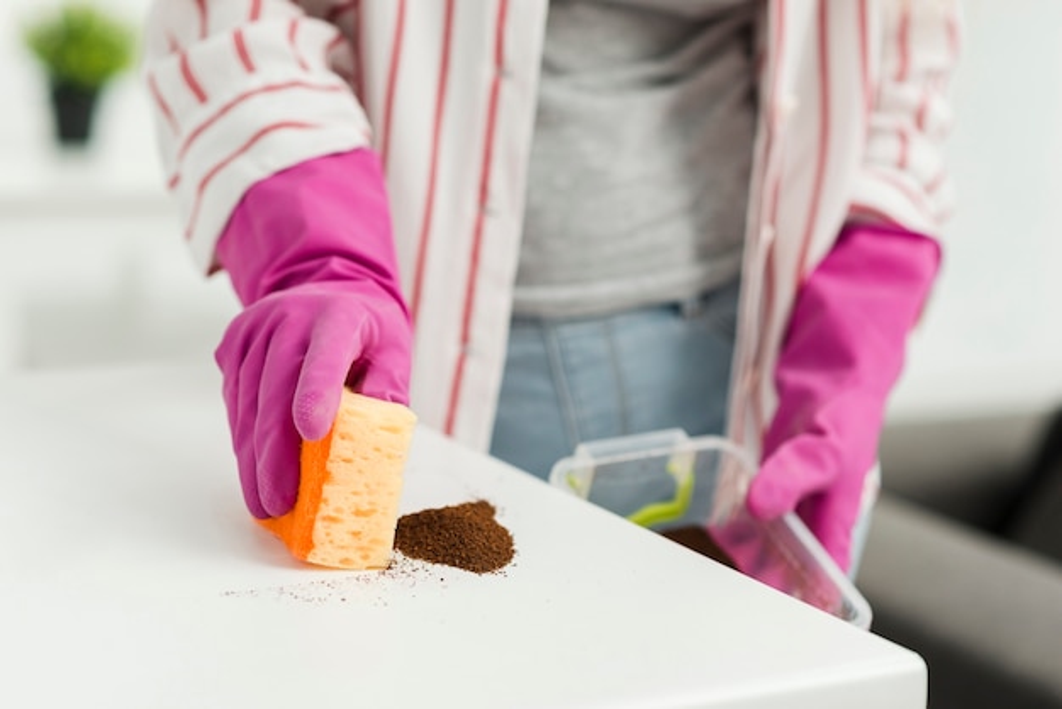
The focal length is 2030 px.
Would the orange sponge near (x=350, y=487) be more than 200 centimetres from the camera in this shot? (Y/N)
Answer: N
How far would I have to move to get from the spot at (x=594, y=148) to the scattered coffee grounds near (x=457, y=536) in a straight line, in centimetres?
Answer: Straight line: 48.8 centimetres.
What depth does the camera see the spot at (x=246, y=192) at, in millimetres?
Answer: Roughly 1380 millimetres from the viewpoint.
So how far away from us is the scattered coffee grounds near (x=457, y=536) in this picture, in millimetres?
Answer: Somewhere near 1142 millimetres.
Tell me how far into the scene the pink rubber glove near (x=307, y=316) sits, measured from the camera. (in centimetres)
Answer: 120.3 centimetres, roughly.
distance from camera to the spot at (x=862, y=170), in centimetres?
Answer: I'd say 161.8 centimetres.
